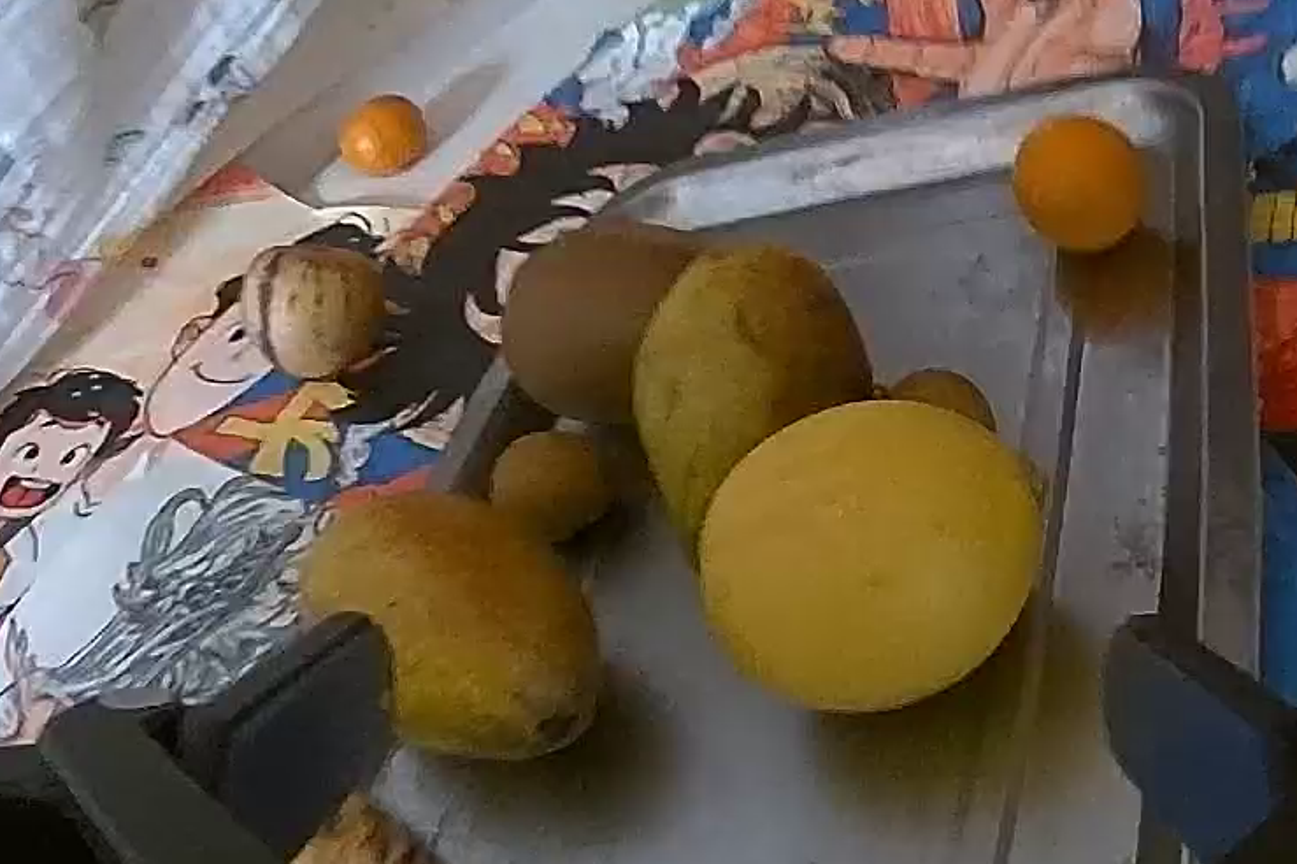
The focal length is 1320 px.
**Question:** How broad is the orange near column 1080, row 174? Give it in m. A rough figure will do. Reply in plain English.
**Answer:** The orange near column 1080, row 174 is roughly 0.03 meters across.

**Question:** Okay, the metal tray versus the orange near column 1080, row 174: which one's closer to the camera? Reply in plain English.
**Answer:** In the depth comparison of the metal tray and the orange near column 1080, row 174, the closer one is the metal tray.

